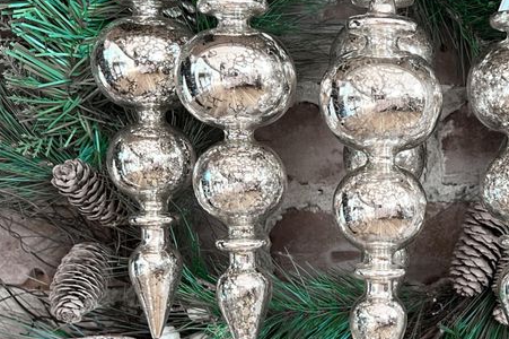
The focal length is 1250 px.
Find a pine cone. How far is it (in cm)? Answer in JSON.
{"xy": [476, 252], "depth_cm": 68.3}
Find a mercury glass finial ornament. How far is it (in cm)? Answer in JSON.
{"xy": [382, 189], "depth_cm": 56.6}
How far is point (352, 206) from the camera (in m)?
0.569
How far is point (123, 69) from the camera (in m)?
0.605
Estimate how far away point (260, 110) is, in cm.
58.7
